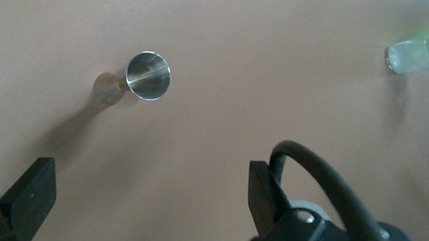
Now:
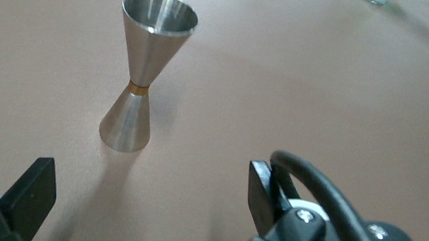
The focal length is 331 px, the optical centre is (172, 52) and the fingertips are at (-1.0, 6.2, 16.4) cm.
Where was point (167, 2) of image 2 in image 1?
[154, 67]
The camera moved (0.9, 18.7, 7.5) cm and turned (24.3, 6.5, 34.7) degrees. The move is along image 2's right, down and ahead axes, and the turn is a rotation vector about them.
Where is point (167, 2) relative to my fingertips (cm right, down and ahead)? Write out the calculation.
In image 1: (154, 67)
Lens distortion: small
With the camera's turn undone = (154, 67) rotated by (-24.3, -6.5, -34.7) degrees = (172, 233)
Disparity in y = 233 − 2 = 231 px
Pixels from centre = 233 − 52 = 181 px
Depth = (focal length × move down − pixels from centre × move ahead) ÷ disparity = (331 × 18.7 − 181 × 7.5) ÷ 231 = (6189.7 − 1357.5) ÷ 231 = 4832.2 ÷ 231 = 20.9 cm
Right of the camera = (x − centre x) × depth ÷ focal length = (167 − 172) × 20.9 ÷ 331 = -0.3 cm
Down from the camera = (y − centre y) × depth ÷ focal length = (2 − 52) × 20.9 ÷ 331 = -3.2 cm
Offset = (right, down, depth) − fingertips = (-0.3, -3.2, 20.9) − (-1.0, 6.2, 16.4) = (0.7, -9.4, 4.5) cm
Between the fingers? no
